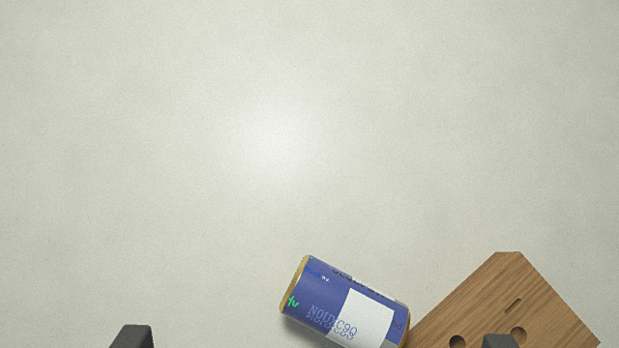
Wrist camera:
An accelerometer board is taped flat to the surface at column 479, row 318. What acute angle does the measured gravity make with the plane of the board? Around 90 degrees
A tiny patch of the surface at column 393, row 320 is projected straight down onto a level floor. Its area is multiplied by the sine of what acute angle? Around 65 degrees
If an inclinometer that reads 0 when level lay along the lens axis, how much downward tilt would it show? Around 79 degrees
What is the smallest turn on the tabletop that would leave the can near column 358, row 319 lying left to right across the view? Around 27 degrees
